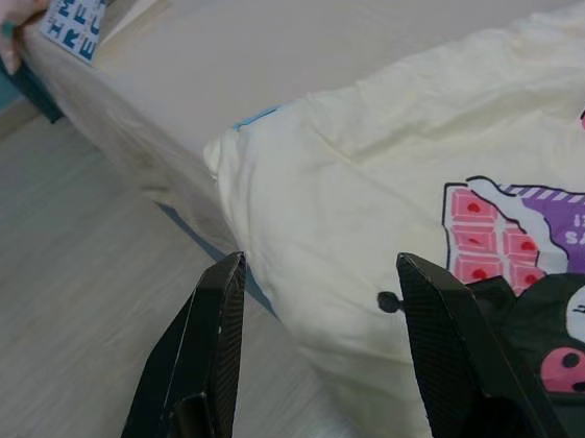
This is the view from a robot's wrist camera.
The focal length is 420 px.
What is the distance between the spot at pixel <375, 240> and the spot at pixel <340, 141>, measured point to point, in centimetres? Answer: Close to 8.9 centimetres.
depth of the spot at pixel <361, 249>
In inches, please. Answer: I'd say 13.0 inches.
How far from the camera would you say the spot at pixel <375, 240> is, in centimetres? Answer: The depth is 33.1 centimetres.
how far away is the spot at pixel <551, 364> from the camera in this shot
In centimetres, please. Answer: Approximately 29.1 centimetres.
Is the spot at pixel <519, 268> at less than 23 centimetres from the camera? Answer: No
